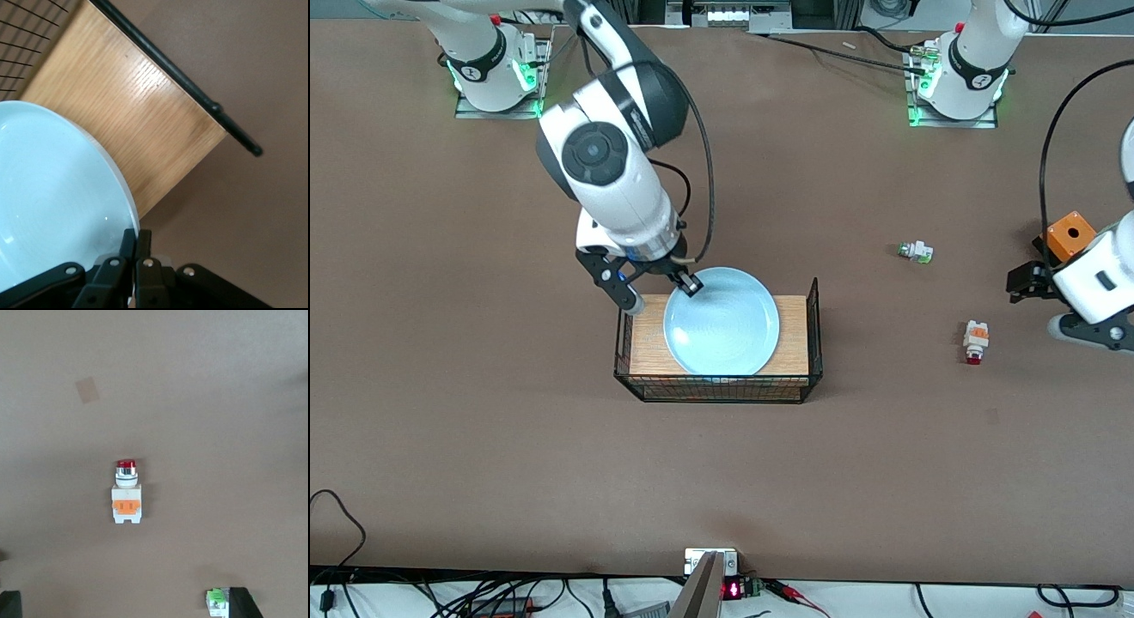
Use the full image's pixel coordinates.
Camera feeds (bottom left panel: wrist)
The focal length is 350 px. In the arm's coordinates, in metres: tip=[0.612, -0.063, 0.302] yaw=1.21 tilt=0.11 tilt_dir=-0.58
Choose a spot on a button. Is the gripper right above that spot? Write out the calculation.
Button: pixel (126, 495)
Where the gripper would land: (147, 465)
Offset right in the picture ~ -0.026 m
Offset up in the picture ~ -0.032 m
Picture right, in the arm's axes = (cos(yaw), sin(yaw)) = (cos(1.21), sin(1.21)) = (0.353, 0.936)
Picture up, in the arm's axes = (-sin(yaw), cos(yaw)) = (-0.936, 0.353)
Move = offset right * picture right + offset up * picture up = -0.026 * (0.353, 0.936) + (-0.032) * (-0.936, 0.353) = (0.021, -0.036) m
Goal = tip + move = (0.612, -0.063) + (0.021, -0.036) = (0.633, -0.099) m
Length of the move = sqrt(0.021**2 + (-0.036)**2) = 0.042 m
Lined up (within 0.02 m)? 0.042 >= 0.02, so no
